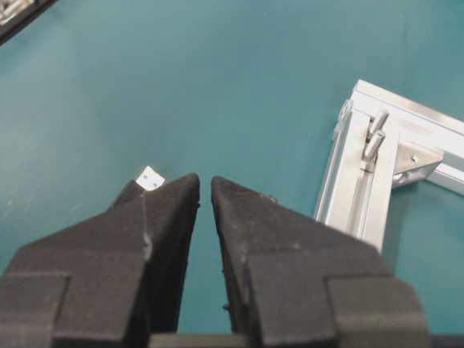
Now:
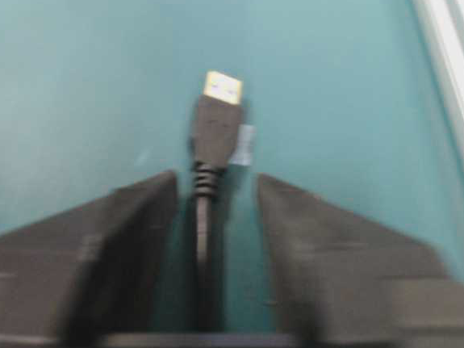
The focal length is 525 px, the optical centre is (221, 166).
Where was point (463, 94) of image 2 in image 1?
hidden
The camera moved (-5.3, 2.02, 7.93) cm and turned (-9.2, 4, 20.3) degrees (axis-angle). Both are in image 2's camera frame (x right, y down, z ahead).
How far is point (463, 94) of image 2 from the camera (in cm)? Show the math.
In image 1: hidden, so can't triangulate
Estimated depth ~ 17.0 cm
